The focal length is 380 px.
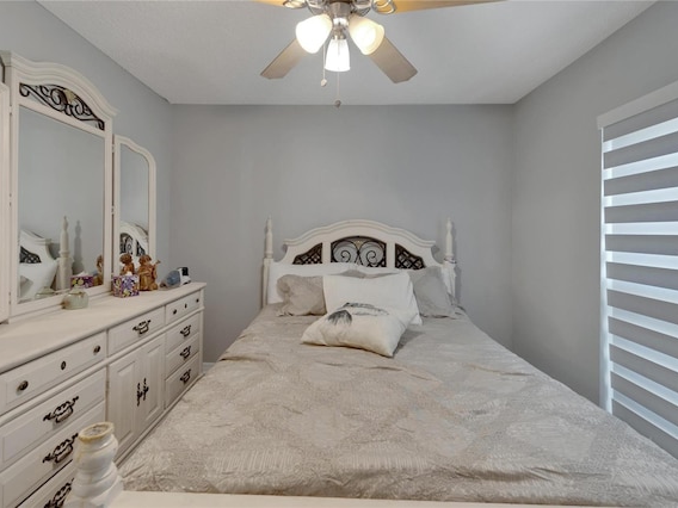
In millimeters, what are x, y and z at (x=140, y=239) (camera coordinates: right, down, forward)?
(-1477, -111, 2797)

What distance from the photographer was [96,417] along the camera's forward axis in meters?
1.71

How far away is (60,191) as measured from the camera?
2.00 meters

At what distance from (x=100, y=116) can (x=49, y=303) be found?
3.79ft

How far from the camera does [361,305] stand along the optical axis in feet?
7.02

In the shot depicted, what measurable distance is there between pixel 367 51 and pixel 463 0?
1.26 ft

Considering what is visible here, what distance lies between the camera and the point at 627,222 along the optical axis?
2011mm

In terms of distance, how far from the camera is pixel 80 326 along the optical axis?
166 cm

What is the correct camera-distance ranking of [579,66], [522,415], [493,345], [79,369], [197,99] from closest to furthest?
[522,415] → [79,369] → [493,345] → [579,66] → [197,99]

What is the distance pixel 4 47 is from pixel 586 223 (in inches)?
127

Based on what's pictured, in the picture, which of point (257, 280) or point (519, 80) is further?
point (257, 280)

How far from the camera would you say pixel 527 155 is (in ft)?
10.1

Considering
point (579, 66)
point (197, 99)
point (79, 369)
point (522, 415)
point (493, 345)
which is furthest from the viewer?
point (197, 99)

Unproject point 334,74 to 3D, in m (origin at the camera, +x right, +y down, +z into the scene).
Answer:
(-0.03, -1.27, 2.67)

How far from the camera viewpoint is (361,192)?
3.32 metres

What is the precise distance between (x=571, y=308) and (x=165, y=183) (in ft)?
10.9

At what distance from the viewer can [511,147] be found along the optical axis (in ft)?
10.8

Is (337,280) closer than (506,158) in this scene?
Yes

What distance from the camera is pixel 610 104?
214cm

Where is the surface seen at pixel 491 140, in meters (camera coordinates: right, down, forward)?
(1.33, -1.00, 3.28)

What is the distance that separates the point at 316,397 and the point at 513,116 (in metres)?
3.02

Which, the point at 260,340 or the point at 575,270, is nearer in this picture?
the point at 260,340

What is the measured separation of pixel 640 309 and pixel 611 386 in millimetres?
521
